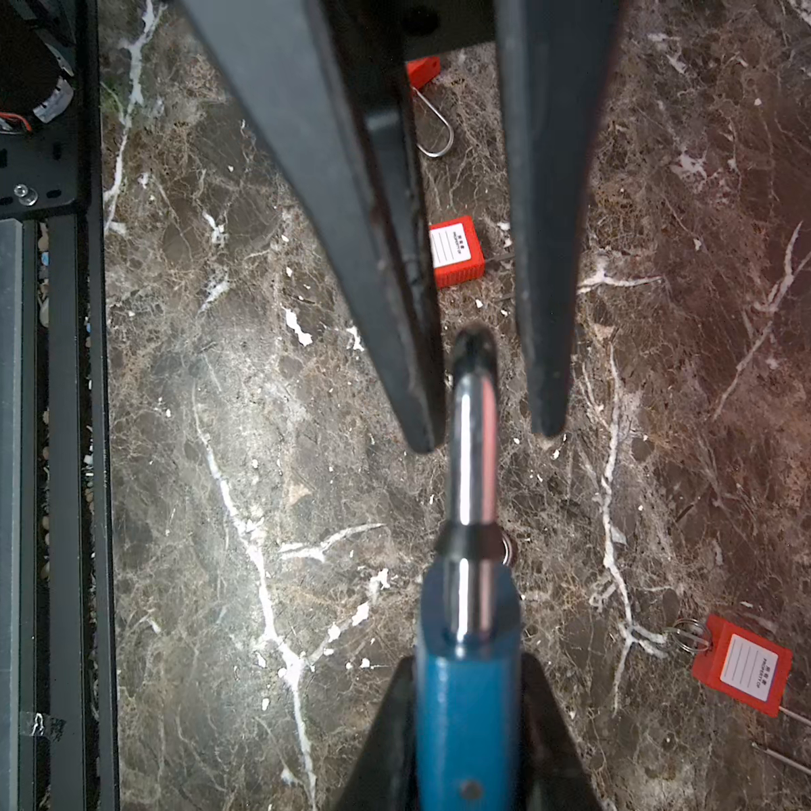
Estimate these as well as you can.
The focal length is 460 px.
Q: Looking from the camera, where would a wedge on the white label at [746, 663] stop it from drifting sideways into the blue padlock at [468, 708], right or left?
A: Left.
Q: In a depth map from this camera where larger values mean farther, would the blue padlock at [468, 708] have a larger value than the white label at [746, 663]?
A: No.
Q: To approach the blue padlock at [468, 708] from the side away from the white label at [746, 663], do I come in from the right or left, in the camera view?
A: Left.
